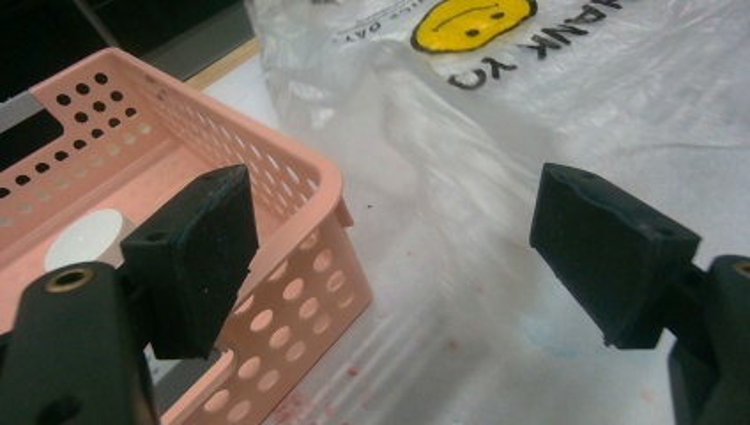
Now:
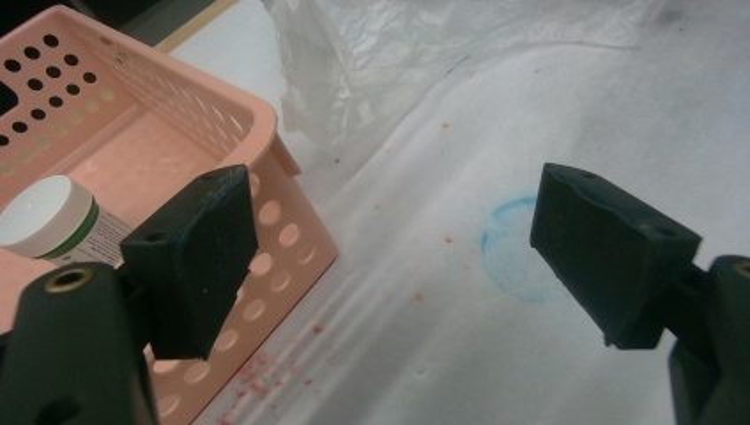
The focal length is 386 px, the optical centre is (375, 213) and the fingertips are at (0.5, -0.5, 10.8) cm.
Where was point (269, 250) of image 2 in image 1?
[317, 294]
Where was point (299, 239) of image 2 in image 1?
[343, 285]
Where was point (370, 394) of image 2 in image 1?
out of view
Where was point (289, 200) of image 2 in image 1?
[339, 250]
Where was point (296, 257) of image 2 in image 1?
[337, 301]
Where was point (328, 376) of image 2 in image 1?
[363, 420]
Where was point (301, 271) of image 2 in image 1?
[340, 315]
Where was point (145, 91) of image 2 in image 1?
[181, 125]
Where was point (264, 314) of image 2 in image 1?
[303, 355]
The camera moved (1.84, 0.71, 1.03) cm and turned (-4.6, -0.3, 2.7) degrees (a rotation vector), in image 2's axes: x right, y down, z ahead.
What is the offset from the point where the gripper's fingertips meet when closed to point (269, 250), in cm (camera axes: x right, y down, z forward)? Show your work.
Same point in image 1: (317, 294)
Lens distortion: small
With the camera's turn undone = (317, 294) rotated by (4.6, 0.3, -2.7) degrees = (323, 265)
Shift in x = 323 - 269 = 54 px
Pixels from centre = 323 - 375 = -52 px
Depth = (focal length * move right - pixels from centre * move ahead) / shift = (386 * 1.84 - (-52) * 1.03) / 54 = (710.24 - (-53.56)) / 54 = 763.8 / 54 = 14.1 cm
Right of the camera = (x - centre x) * depth / focal length = (269 - 375) * 14.1 / 386 = -3.9 cm
Down from the camera = (y - centre y) * depth / focal length = (250 - 213) * 14.1 / 386 = 1.4 cm
Offset = (right, down, depth) - fingertips = (-3.9, 1.4, 14.1) - (0.5, -0.5, 10.8) = (-4.4, 1.9, 3.3) cm
Would closing now pinch that exact spot? no
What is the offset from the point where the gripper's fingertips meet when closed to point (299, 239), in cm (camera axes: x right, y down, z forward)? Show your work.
Same point in image 1: (343, 285)
Lens distortion: small
With the camera's turn undone = (343, 285) rotated by (4.6, 0.3, -2.7) degrees = (348, 255)
Shift in x = 348 - 299 = 49 px
Pixels from centre = 348 - 375 = -27 px
Depth = (focal length * move right - pixels from centre * move ahead) / shift = (386 * 1.84 - (-27) * 1.03) / 49 = (710.24 - (-27.81)) / 49 = 738.05 / 49 = 15.1 cm
Right of the camera = (x - centre x) * depth / focal length = (299 - 375) * 15.1 / 386 = -3.0 cm
Down from the camera = (y - centre y) * depth / focal length = (239 - 213) * 15.1 / 386 = 1.0 cm
Offset = (right, down, depth) - fingertips = (-3.0, 1.0, 15.1) - (0.5, -0.5, 10.8) = (-3.5, 1.5, 4.3) cm
Would closing now pinch that exact spot? no
